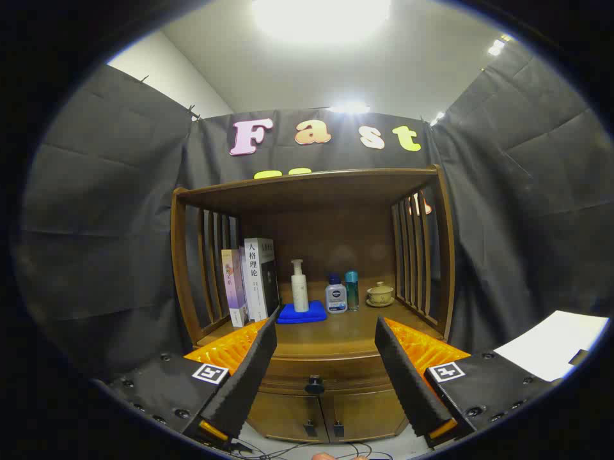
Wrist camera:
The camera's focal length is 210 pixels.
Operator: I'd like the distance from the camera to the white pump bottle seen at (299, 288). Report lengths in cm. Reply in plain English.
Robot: Estimated at 57.0 cm.
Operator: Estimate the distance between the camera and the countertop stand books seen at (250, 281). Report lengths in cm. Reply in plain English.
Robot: Around 48.7 cm.
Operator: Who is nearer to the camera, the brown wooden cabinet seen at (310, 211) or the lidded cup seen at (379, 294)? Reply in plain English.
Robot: It looks like the lidded cup is nearer.
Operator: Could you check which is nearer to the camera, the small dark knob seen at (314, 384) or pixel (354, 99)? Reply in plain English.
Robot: The small dark knob seen at (314, 384) sits closer.
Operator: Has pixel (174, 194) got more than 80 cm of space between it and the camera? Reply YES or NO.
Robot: NO
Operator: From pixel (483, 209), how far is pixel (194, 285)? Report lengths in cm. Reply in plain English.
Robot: Around 156.4 cm.
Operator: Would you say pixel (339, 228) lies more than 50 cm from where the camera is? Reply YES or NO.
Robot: YES
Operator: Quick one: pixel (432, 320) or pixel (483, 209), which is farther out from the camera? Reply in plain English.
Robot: Pixel (483, 209) is the more distant one.
